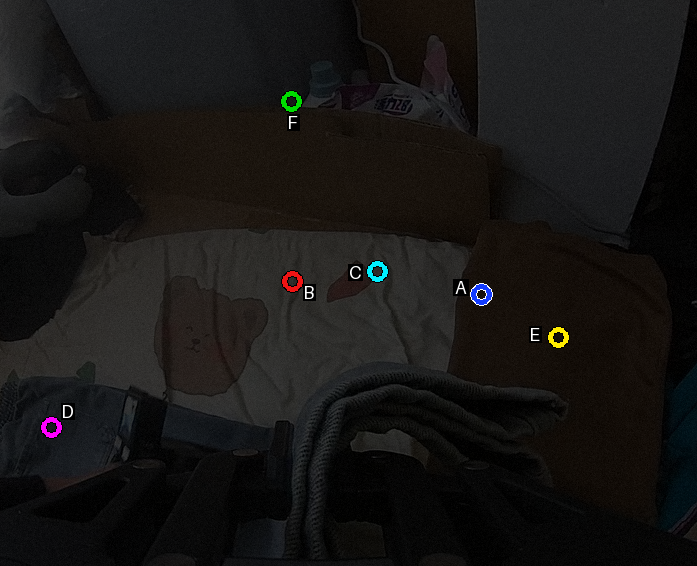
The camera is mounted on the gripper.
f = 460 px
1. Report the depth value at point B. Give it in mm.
approx. 739 millimetres
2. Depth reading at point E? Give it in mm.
approx. 488 millimetres
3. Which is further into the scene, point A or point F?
point F
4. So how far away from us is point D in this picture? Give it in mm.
approx. 615 millimetres
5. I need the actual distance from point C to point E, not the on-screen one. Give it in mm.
approx. 310 millimetres
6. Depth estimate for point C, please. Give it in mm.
approx. 718 millimetres
